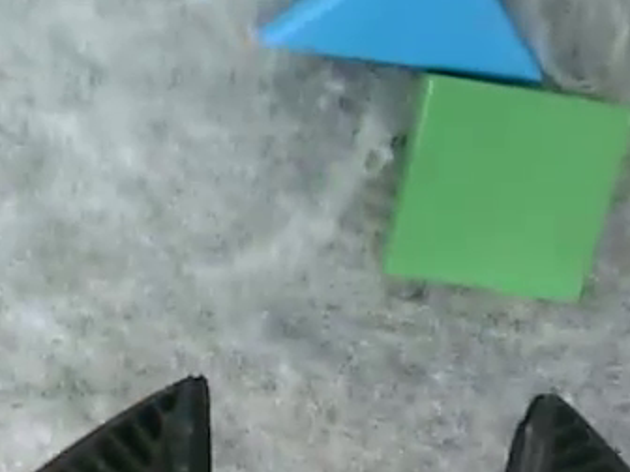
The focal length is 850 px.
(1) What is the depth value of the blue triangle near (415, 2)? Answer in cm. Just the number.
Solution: 14.3
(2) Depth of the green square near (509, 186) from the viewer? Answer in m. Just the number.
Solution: 0.153
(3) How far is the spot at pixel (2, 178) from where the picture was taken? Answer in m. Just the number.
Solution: 0.157
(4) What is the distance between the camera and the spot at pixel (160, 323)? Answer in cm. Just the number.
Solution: 16.7
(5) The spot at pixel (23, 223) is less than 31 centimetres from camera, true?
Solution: yes
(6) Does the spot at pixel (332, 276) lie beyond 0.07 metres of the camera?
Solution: yes
